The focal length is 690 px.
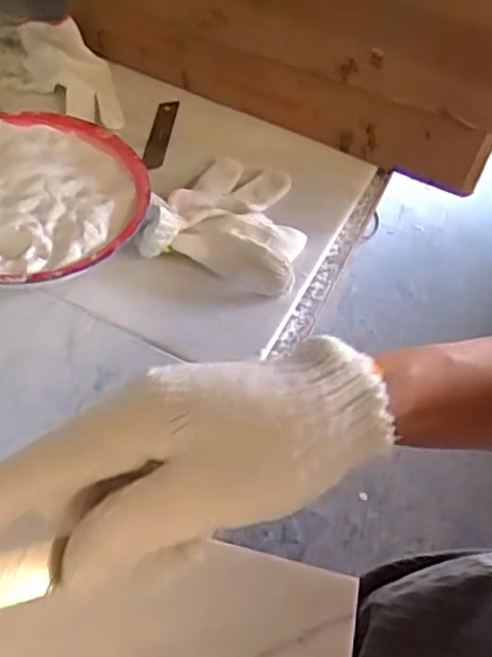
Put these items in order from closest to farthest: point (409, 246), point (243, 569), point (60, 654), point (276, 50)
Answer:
point (60, 654) → point (243, 569) → point (276, 50) → point (409, 246)

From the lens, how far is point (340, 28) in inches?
20.28

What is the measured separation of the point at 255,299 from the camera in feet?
1.60

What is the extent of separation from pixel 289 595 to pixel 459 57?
39.6 centimetres

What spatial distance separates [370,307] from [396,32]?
120.3 cm

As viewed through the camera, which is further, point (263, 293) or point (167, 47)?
point (167, 47)

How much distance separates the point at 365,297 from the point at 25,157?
4.177ft

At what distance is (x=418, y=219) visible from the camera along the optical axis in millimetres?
1604

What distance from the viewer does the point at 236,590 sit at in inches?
11.66

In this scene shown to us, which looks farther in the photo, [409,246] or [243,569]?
[409,246]

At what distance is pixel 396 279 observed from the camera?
5.487ft

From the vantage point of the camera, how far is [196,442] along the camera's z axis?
0.24 meters

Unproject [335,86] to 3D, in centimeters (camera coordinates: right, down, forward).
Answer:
(7.1, -19.2, 54.8)

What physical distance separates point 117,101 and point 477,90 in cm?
30.1

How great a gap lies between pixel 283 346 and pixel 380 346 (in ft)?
4.13

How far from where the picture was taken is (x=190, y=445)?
242mm

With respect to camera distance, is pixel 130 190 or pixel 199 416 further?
pixel 130 190

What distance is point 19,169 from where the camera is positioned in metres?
0.48

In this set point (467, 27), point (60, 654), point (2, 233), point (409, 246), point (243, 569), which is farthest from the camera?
point (409, 246)

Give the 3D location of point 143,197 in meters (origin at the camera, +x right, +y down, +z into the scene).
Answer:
(-0.070, -0.089, 0.467)

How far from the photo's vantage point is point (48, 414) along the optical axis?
0.41 meters

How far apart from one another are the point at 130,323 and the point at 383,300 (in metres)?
1.30

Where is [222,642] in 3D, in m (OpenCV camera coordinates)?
(-0.010, 0.127, 0.283)
